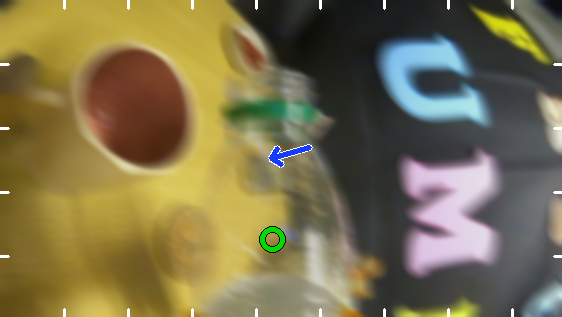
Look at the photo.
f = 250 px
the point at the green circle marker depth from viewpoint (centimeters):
7.5
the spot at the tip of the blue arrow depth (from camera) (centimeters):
8.2
